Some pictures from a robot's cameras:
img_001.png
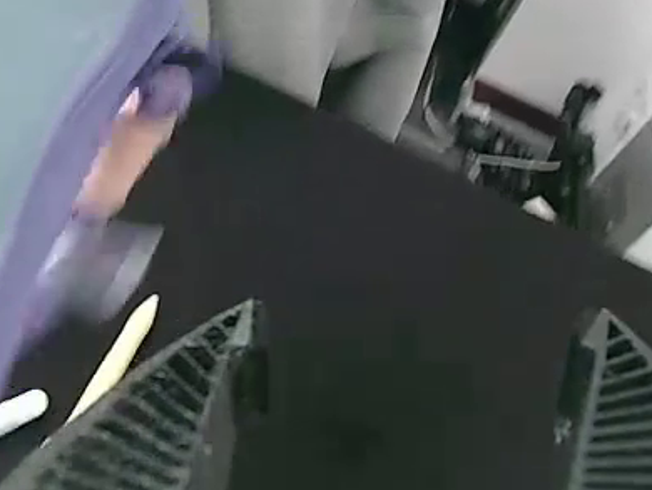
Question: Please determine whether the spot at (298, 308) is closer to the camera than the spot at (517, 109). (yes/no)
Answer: yes

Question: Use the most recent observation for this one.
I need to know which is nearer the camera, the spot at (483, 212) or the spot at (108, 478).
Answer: spot at (108, 478)

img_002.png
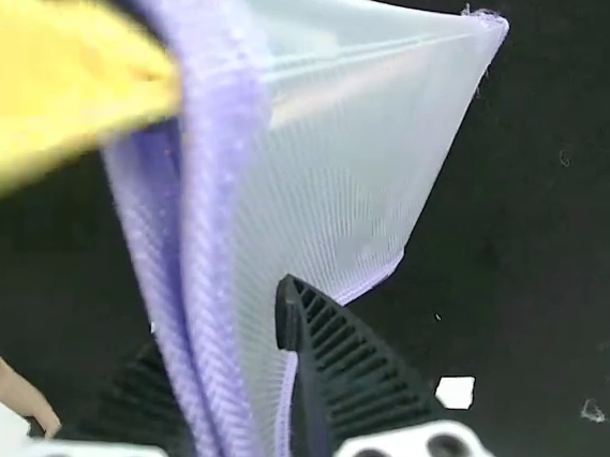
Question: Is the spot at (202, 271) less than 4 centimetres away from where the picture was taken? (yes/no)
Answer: no

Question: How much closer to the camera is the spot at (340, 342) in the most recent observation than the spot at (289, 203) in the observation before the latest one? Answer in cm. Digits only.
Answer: 34

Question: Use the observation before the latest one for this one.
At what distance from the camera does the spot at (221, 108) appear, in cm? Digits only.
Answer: 48

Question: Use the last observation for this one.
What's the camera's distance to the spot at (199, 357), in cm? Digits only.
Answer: 9

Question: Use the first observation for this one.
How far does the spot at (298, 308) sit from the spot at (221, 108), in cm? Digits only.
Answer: 15

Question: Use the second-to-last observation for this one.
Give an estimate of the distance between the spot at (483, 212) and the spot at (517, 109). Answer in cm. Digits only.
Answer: 141

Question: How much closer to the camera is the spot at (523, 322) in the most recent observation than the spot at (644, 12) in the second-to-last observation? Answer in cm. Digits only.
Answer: 130

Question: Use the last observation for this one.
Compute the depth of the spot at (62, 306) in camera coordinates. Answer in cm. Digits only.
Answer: 25

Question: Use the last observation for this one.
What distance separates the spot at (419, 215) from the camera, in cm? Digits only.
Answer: 26

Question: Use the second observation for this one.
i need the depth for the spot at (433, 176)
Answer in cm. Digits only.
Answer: 25

